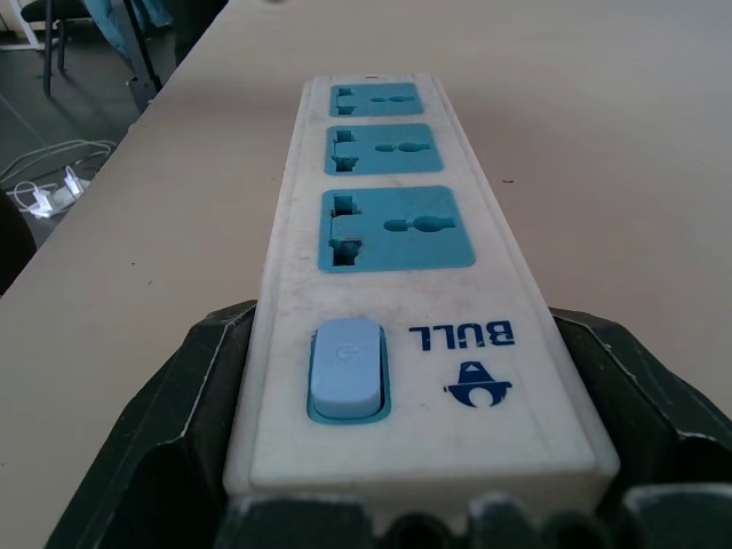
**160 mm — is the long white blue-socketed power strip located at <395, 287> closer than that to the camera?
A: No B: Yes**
B

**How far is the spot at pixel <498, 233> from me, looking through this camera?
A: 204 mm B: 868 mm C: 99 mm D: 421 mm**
C

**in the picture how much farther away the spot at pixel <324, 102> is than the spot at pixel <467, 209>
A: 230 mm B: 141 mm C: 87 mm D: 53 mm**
D

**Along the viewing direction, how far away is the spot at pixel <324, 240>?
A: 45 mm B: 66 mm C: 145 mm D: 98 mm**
D

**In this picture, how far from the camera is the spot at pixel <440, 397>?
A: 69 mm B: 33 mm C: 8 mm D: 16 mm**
A

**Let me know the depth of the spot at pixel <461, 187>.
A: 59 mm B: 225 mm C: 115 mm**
C

